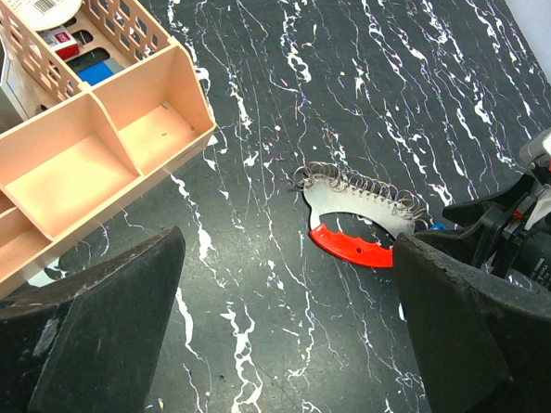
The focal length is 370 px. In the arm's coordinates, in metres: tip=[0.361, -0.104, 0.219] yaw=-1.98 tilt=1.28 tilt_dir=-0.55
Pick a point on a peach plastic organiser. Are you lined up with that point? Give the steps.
Peach plastic organiser: at (81, 160)
Spot straight below the gripper: (195, 290)
Gap right in the image: about -0.107 m
Gap up in the image: about 0.095 m
Image right, in the arm's axes = (cos(yaw), sin(yaw)) = (cos(-1.98), sin(-1.98)) = (-0.398, -0.917)
Image up, in the arm's axes = (-sin(yaw), cos(yaw)) = (0.917, -0.398)
Move = gap right * image right + gap up * image up = -0.107 * (-0.398, -0.917) + 0.095 * (0.917, -0.398) = (0.130, 0.060) m
New position = tip + move = (0.361, -0.104) + (0.130, 0.060) = (0.491, -0.044) m
Distance to move = sqrt(0.130^2 + 0.060^2) = 0.143 m
Lined up (within 0.02 m)? 0.143 >= 0.02, so no
